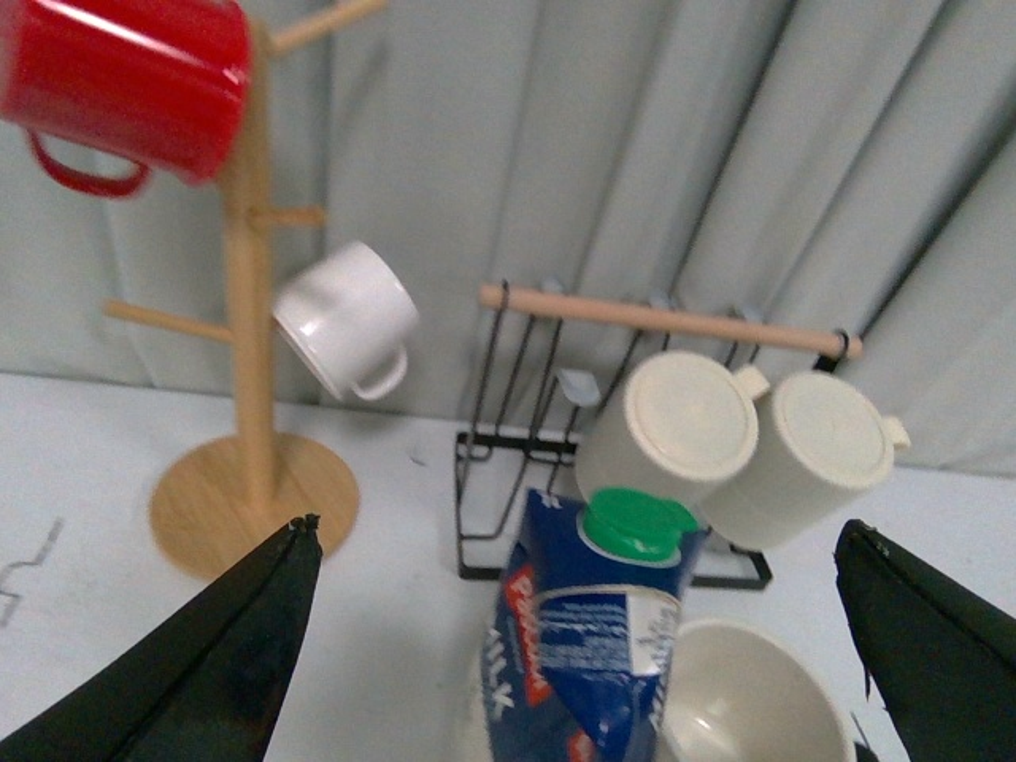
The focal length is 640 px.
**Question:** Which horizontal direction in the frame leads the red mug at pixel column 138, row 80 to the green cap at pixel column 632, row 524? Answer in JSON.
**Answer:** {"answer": "right"}

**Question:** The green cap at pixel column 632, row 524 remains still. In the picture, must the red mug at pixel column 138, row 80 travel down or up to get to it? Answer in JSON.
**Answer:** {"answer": "down"}

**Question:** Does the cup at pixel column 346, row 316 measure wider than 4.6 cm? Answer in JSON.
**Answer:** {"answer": true}

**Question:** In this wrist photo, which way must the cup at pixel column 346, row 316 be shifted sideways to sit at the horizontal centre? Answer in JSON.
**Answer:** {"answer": "right"}

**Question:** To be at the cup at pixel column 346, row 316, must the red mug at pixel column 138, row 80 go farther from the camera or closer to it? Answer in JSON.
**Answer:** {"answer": "farther"}

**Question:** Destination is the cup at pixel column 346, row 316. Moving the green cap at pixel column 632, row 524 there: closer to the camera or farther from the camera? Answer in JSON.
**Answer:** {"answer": "farther"}

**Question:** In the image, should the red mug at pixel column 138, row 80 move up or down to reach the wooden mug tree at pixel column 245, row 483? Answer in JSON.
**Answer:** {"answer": "down"}

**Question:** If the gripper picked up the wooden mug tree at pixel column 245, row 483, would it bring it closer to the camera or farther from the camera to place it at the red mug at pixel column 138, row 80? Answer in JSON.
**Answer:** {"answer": "closer"}

